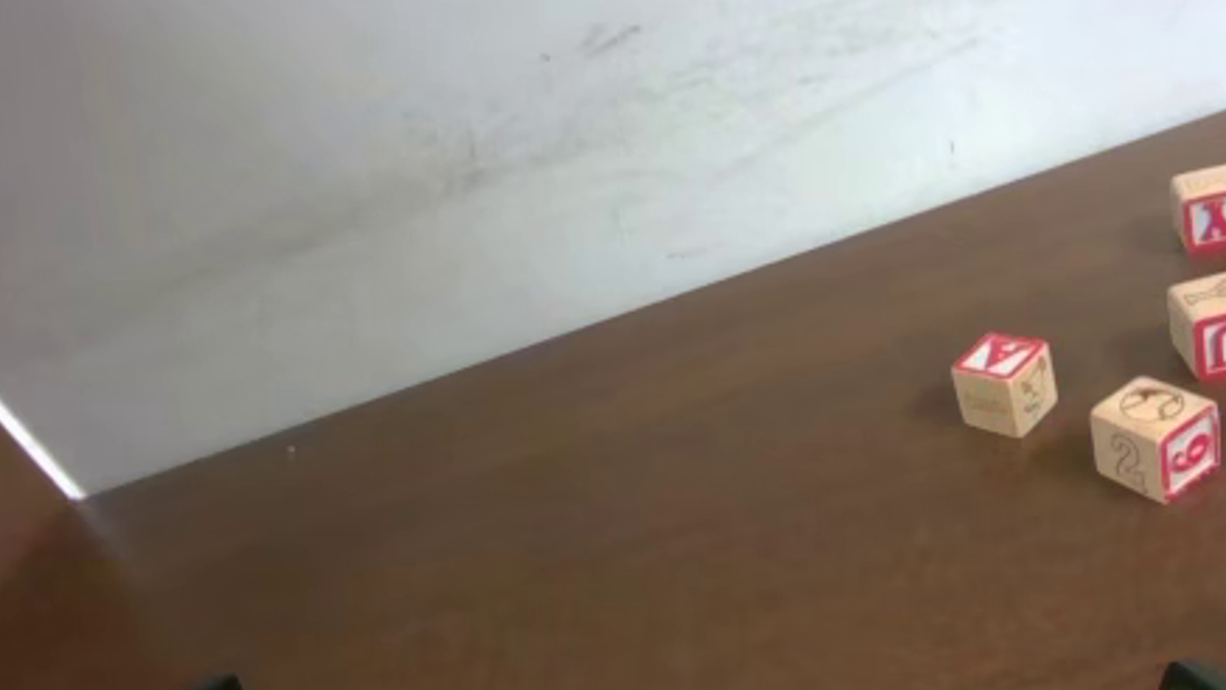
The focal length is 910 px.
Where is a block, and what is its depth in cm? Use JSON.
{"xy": [1160, 450], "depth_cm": 31.3}
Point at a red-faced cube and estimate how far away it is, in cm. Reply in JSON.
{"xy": [1216, 197], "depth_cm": 43.7}
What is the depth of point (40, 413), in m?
0.668
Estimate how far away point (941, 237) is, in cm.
56.9
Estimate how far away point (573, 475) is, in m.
0.482
